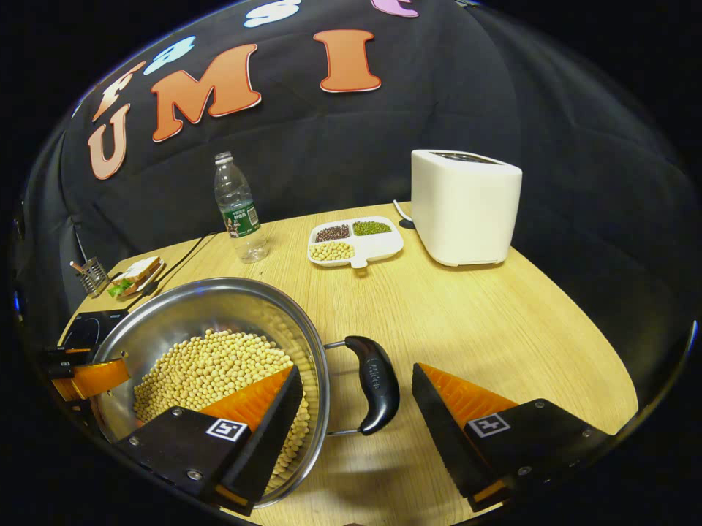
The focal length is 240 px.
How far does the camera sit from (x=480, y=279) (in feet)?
0.899

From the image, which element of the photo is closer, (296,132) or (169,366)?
(169,366)

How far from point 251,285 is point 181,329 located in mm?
127

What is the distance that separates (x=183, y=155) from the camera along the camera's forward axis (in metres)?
0.465

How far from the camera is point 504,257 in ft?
0.908

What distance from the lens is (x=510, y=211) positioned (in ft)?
0.763

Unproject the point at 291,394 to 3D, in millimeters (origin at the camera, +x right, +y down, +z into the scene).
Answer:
(-36, 88, 115)

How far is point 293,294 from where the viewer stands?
305 millimetres

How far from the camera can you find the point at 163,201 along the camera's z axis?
0.528 m

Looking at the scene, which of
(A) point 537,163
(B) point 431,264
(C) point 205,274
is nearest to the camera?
(B) point 431,264

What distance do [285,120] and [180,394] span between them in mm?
646

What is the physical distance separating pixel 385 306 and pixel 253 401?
0.192 m

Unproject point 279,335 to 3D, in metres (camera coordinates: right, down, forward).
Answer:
(-0.066, 0.076, 0.201)

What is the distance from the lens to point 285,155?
529 millimetres

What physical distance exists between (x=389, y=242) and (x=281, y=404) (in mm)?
298

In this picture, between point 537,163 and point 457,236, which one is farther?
point 537,163

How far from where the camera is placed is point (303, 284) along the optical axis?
0.320 m

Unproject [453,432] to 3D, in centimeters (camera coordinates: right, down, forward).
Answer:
(4.5, 8.4, 6.8)

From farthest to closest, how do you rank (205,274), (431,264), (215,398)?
(205,274), (431,264), (215,398)

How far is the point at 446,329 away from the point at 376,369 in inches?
5.25

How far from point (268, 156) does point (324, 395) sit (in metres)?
0.608

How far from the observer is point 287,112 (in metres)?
0.460

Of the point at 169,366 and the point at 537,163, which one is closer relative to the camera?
the point at 169,366
